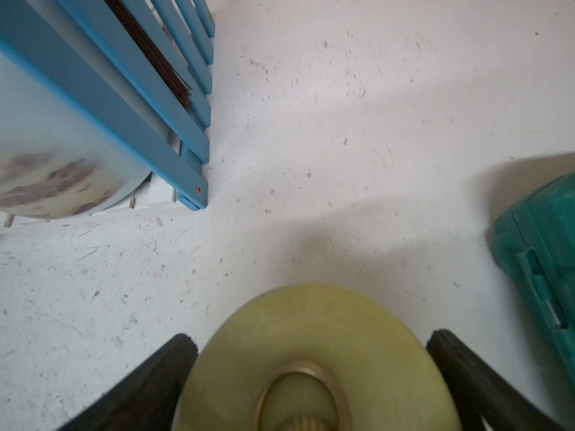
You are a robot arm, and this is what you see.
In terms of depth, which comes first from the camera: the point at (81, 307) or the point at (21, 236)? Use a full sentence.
Out of the point at (81, 307) and the point at (21, 236), closest to the camera is the point at (81, 307).

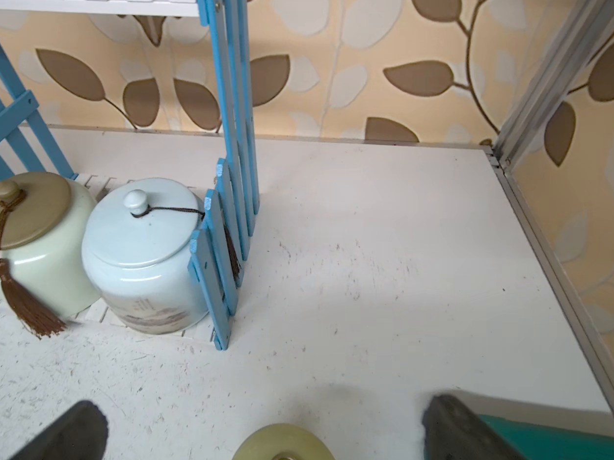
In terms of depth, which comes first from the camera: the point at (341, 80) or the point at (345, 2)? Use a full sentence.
Out of the point at (341, 80) and the point at (345, 2), closest to the camera is the point at (345, 2).

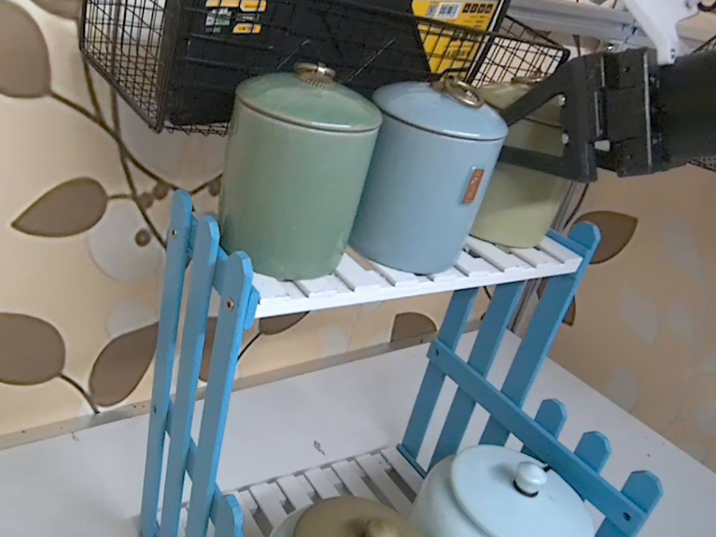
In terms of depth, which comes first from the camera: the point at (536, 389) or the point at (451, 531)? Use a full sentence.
Out of the point at (536, 389) and the point at (451, 531), closest to the camera is the point at (451, 531).

